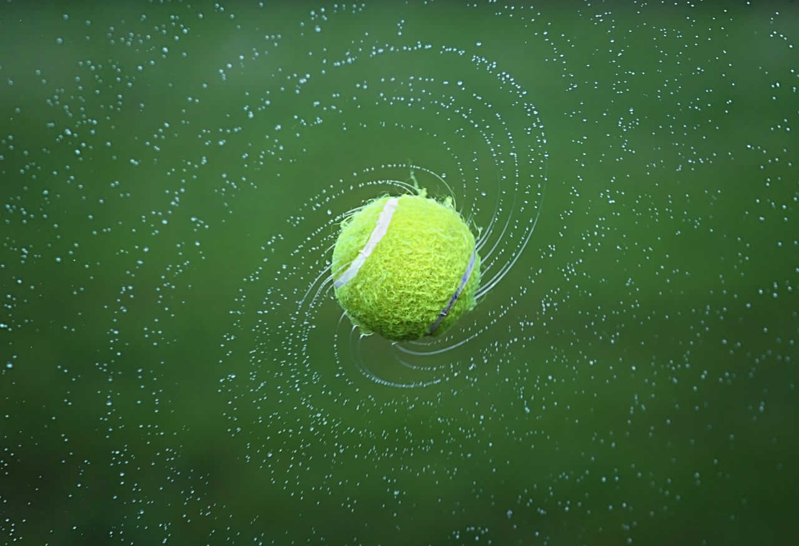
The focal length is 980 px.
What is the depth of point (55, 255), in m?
0.53
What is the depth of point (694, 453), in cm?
59.8
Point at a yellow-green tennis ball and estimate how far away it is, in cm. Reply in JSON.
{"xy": [406, 268], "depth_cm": 44.1}
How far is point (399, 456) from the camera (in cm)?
56.3
